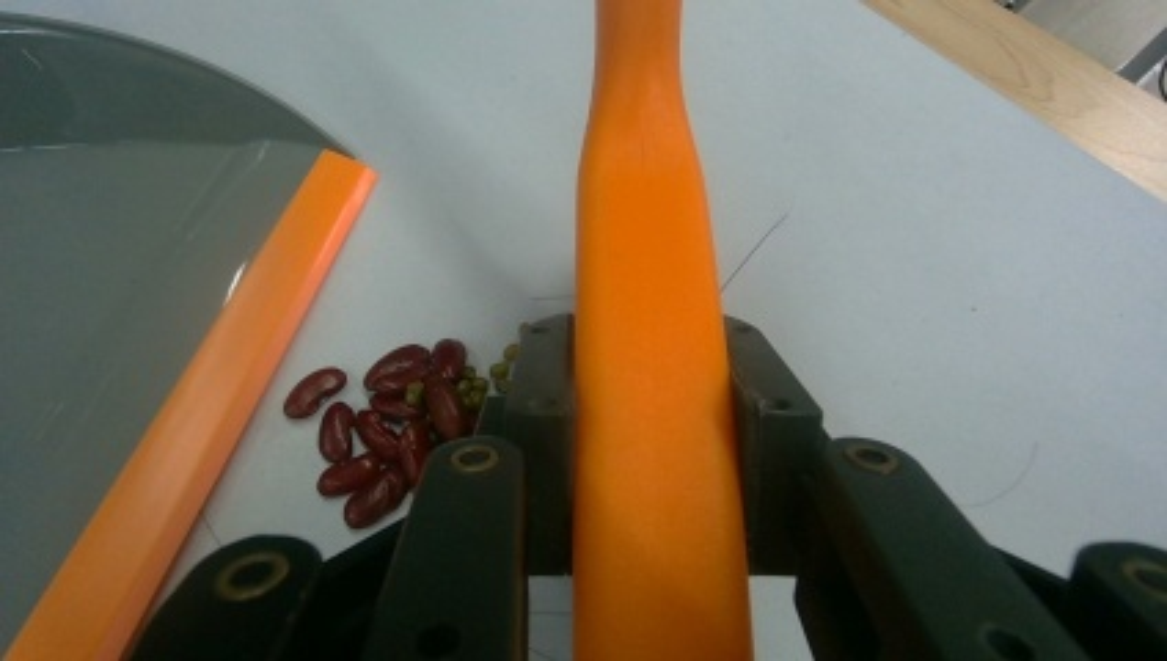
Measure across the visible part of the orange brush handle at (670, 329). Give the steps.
Physical span ≈ 2.2 cm
Edges: (577, 333), (723, 328)
Span in pixels = √((723 - 577)² + (333 - 328)²) = 146 px
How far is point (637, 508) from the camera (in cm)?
7.7
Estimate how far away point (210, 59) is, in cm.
20.0
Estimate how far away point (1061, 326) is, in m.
0.183
